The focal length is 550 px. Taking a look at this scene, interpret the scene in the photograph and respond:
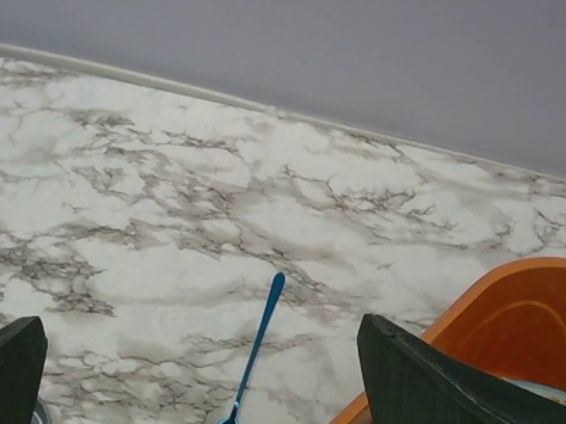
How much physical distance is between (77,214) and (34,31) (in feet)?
1.149

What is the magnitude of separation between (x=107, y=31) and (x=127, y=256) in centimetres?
34.4

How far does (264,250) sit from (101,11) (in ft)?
1.307

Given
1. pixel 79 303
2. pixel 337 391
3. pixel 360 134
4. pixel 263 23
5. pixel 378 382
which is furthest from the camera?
pixel 360 134

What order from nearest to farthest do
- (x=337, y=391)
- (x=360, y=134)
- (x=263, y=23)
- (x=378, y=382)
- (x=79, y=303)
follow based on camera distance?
(x=378, y=382) < (x=337, y=391) < (x=79, y=303) < (x=263, y=23) < (x=360, y=134)

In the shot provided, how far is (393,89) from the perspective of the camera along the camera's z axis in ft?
2.152

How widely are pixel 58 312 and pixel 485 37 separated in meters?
0.502

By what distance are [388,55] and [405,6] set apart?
0.060 m

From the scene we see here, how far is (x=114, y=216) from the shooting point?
0.604 m

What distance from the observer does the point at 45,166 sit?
0.653 metres

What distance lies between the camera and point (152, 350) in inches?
19.79

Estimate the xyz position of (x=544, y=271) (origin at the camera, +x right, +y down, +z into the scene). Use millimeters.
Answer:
(166, 39, 369)

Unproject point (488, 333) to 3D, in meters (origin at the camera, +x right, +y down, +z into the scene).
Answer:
(0.149, 0.089, 0.414)

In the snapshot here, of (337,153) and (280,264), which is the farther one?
(337,153)

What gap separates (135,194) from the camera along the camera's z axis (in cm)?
62.6

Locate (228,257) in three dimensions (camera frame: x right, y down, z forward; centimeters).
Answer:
(-5.8, 4.8, 57.2)

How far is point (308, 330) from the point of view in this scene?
0.521 meters

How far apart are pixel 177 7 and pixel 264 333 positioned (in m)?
0.408

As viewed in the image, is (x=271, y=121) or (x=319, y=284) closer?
(x=319, y=284)

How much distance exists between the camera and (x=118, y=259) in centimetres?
56.7

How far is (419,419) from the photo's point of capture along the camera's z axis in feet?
0.340

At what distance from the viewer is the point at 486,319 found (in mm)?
399

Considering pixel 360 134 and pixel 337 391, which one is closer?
pixel 337 391
